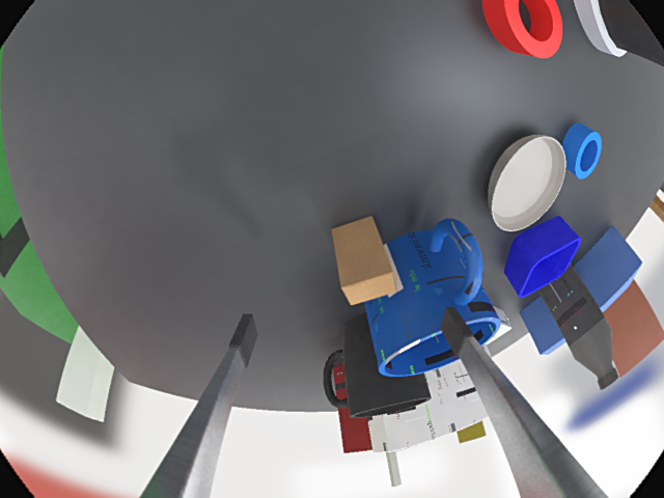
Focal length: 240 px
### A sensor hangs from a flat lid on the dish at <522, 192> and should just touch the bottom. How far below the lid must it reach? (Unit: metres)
0.012 meters

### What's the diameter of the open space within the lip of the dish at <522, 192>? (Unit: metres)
0.084 meters

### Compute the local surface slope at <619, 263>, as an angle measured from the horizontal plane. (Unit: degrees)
90°

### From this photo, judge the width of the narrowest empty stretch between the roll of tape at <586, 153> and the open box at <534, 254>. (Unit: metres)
0.063 meters

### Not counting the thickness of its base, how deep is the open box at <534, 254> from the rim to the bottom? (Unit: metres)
0.033 meters

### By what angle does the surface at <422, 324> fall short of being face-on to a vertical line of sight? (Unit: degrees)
90°

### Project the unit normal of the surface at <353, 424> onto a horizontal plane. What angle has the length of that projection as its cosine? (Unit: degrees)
0°

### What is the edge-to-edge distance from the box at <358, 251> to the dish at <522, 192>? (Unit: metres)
0.087 meters

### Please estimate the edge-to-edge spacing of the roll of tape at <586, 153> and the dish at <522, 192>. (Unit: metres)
0.012 meters

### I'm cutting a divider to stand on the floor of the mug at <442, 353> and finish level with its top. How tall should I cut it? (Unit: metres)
0.075 meters

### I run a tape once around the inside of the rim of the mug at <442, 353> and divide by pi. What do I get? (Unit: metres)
0.088 meters

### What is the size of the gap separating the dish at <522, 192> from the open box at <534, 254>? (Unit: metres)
0.030 meters

